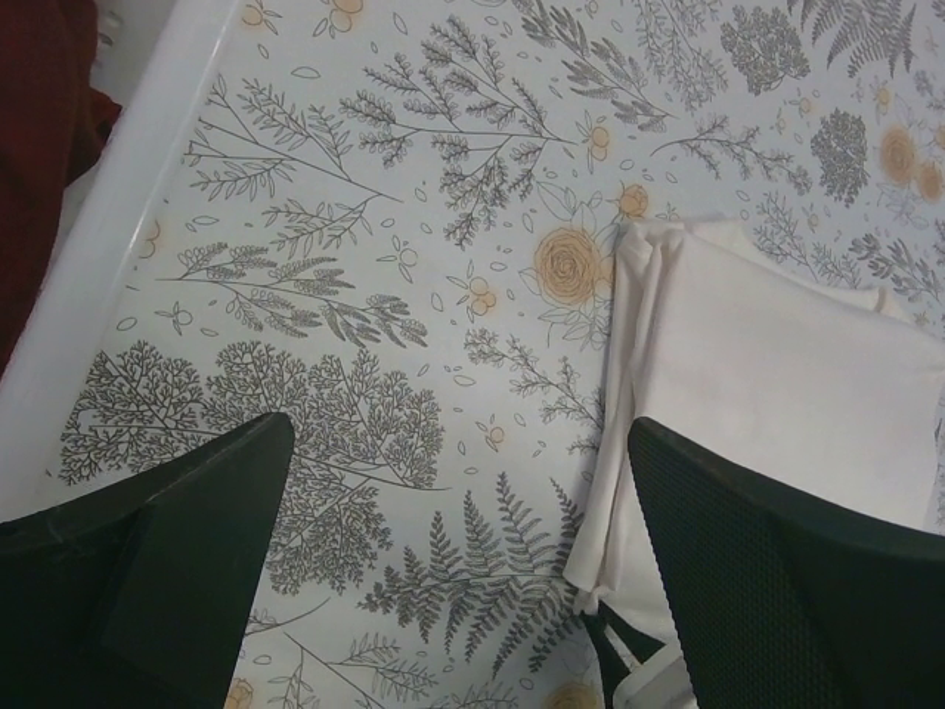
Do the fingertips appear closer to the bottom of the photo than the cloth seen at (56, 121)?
Yes.
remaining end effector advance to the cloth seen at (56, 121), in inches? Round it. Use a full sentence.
Only counting the approach direction, the cloth seen at (56, 121) is forward of the fingertip plane by 3 inches.
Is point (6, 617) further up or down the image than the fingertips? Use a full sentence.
Point (6, 617) is further down in the image.
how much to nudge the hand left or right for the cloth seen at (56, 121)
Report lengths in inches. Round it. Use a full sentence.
Compared with the fingertips, the cloth seen at (56, 121) sits off to the side by 4 inches to the left.
